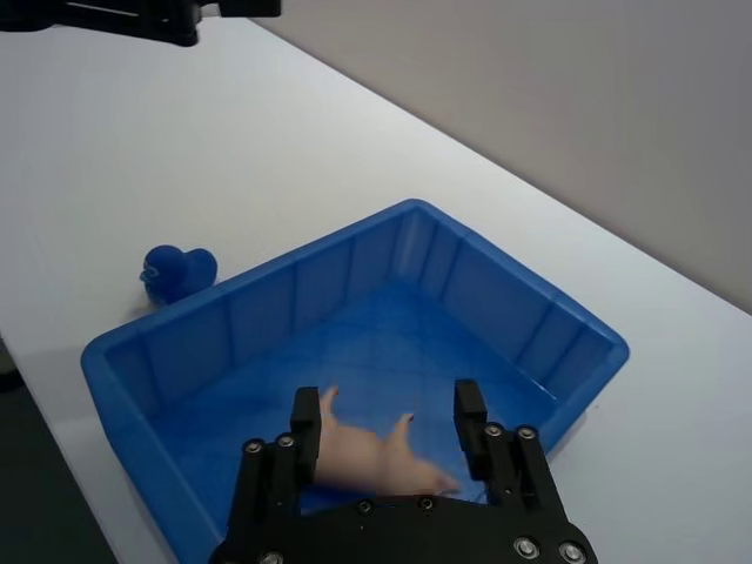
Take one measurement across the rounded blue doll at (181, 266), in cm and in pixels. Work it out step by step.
True size ≈ 4.9 cm
Edge pixels: (143, 284), (211, 254)
Apparent size = √((211 − 143)² + (284 − 254)²) = 74 px
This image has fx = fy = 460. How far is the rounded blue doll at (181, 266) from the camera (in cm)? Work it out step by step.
Distance from the camera = focal length × true size ÷ apparent size = 460 × 4.9 ÷ 74 = 30.5 cm
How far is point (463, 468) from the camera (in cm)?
27.4
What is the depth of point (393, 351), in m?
0.33
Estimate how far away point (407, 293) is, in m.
0.37
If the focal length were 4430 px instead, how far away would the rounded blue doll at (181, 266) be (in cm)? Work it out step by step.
Distance from the camera = focal length × true size ÷ apparent size = 4430 × 4.9 ÷ 74 = 293.3 cm
